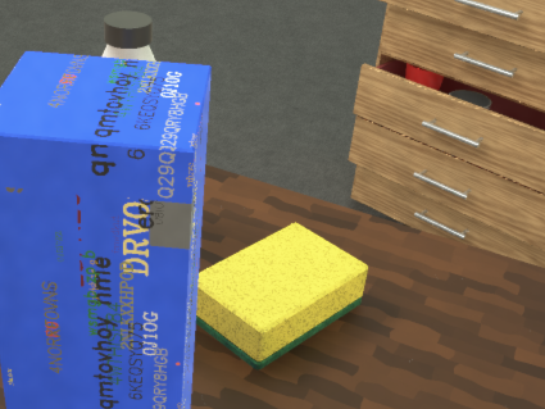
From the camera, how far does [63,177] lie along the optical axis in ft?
0.87

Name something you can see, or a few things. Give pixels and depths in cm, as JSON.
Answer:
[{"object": "sponge", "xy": [277, 294], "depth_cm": 48.2}, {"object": "box", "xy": [95, 278], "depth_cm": 28.9}]

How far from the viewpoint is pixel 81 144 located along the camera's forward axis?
0.847 ft

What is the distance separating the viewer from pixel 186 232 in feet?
0.91

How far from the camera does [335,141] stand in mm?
2310

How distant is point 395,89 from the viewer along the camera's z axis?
1764mm

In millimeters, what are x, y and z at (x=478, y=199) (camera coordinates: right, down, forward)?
(433, -9, 1753)

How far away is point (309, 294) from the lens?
485 mm

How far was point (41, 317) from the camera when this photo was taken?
299mm

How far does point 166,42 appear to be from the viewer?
9.207ft

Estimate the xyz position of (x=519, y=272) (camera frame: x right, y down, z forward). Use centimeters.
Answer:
(17.2, 4.8, 58.1)
